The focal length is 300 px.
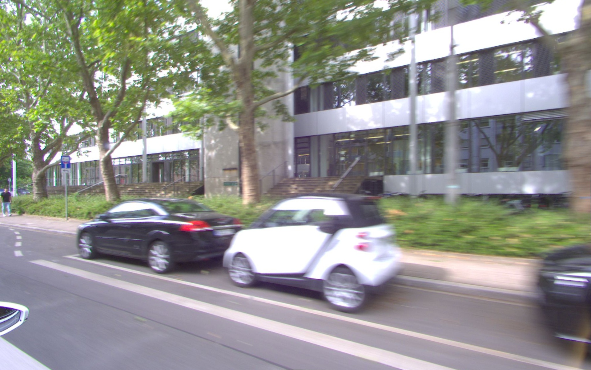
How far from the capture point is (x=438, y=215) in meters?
7.44

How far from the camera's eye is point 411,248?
7.27m

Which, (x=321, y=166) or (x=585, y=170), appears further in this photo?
(x=321, y=166)

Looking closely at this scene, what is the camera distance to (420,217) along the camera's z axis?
24.8ft

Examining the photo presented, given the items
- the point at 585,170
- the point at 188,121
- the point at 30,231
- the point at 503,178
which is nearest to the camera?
the point at 585,170

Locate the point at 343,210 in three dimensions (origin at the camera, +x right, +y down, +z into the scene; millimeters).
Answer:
(666, 268, 4255)

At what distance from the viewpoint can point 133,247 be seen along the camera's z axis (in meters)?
6.37

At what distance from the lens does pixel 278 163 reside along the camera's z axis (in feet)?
64.6

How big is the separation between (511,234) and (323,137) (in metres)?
17.8

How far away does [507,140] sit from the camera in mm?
23906

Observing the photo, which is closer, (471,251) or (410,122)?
(471,251)

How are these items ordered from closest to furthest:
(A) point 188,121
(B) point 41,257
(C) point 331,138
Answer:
1. (B) point 41,257
2. (A) point 188,121
3. (C) point 331,138

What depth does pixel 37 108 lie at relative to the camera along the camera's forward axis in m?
15.9

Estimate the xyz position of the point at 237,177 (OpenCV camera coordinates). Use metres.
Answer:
(-3.99, -0.88, 20.54)

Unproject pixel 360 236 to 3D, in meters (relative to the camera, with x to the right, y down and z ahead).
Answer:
(0.85, 0.59, 3.99)

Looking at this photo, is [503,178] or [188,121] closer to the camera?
[188,121]

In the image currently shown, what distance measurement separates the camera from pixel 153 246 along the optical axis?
5.95 meters

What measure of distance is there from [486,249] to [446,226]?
0.88 meters

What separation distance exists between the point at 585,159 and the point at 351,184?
1043cm

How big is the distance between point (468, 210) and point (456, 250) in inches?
38.7

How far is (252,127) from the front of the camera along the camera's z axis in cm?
1025

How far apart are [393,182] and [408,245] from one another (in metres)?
13.3

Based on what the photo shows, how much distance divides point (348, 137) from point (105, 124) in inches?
730
